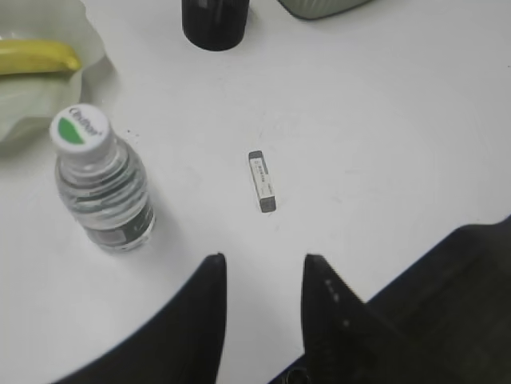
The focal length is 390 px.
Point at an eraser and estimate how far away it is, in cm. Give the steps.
Pixel: (262, 181)
Edge pixels: (254, 151), (270, 212)
Size in the image = √((270 - 254)² + (212 - 151)²) = 63 px
Real size ≈ 6.6 cm
Depth = focal length × real size / size in the image = 390 × 6.6 / 63 = 40.9 cm
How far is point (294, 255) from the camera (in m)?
0.381
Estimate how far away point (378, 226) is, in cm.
40.8
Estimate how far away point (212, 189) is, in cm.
39.4
